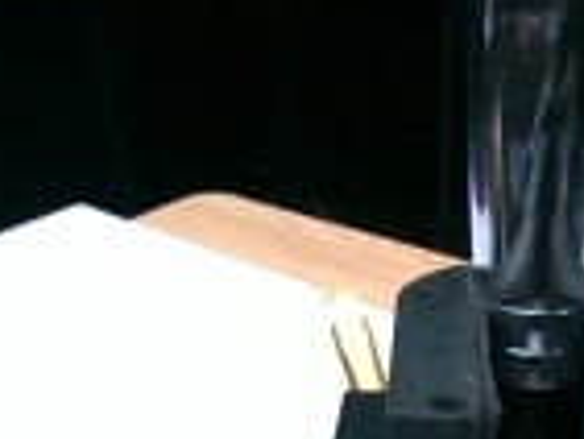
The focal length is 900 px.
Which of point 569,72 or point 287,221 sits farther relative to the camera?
point 287,221

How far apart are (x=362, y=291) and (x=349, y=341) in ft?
0.958

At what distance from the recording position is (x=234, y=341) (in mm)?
417

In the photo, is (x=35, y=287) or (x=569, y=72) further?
(x=35, y=287)

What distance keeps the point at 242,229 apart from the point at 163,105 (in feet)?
3.081

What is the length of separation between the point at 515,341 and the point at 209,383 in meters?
0.310

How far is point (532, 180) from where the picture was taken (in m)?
0.085

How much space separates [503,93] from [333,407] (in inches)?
11.37

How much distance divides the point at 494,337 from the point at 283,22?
1375 millimetres

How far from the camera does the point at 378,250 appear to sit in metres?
0.530

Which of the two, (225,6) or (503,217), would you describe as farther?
(225,6)

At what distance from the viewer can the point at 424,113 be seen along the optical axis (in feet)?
4.629

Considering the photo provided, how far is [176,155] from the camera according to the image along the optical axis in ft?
4.993

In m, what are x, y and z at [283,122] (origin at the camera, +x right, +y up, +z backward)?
(-0.005, 0.153, -1.492)

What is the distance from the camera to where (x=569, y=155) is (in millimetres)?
83

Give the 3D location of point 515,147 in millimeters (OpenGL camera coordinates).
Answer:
(21, 7, -84)

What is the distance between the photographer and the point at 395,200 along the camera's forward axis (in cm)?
152.4

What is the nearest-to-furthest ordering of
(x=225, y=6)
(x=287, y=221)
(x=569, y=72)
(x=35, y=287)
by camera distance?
(x=569, y=72) → (x=35, y=287) → (x=287, y=221) → (x=225, y=6)

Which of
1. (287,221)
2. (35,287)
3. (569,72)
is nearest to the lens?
(569,72)

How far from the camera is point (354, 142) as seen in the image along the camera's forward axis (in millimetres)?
1532

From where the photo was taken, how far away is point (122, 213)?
1476 mm

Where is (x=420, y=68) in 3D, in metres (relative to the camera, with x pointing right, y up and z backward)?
(0.200, 0.228, -1.384)
